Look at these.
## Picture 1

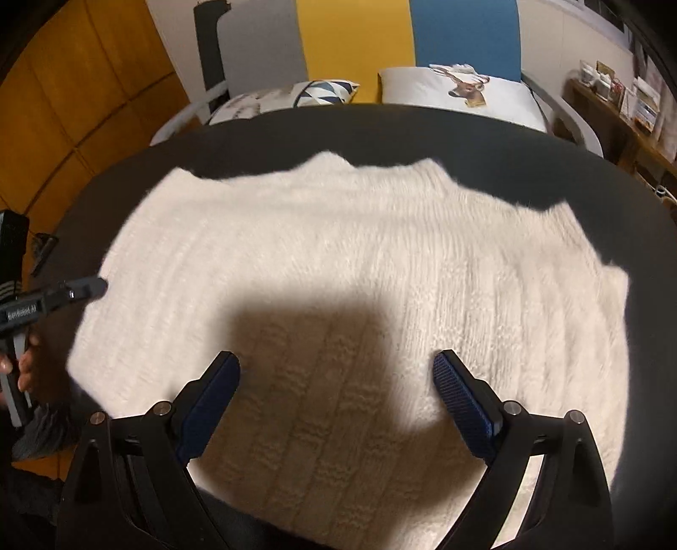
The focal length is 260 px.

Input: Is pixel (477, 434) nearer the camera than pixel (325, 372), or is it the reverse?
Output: Pixel (477, 434)
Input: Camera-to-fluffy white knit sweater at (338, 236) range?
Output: 16.9 cm
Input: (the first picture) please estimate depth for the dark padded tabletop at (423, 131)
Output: 28.9 cm
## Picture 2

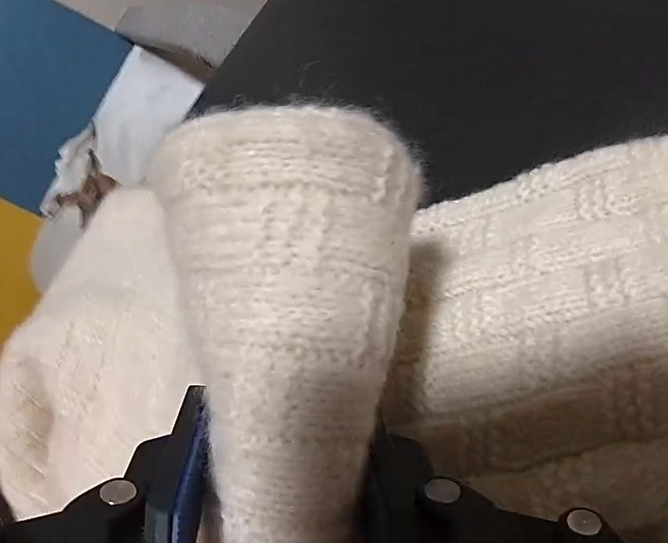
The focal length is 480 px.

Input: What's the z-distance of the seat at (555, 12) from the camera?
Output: 18.5 cm
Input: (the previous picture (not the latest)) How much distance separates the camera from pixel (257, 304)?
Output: 15.0 cm
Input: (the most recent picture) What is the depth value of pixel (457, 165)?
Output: 20.0 cm
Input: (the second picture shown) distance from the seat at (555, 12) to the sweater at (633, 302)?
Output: 14.8 cm
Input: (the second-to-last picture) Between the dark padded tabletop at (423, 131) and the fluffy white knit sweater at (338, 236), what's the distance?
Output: 24.0 cm
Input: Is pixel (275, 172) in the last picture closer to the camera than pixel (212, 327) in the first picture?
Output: Yes
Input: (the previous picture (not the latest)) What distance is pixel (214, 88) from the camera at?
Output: 76.5 cm
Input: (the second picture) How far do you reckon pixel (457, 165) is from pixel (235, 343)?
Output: 14.1 cm
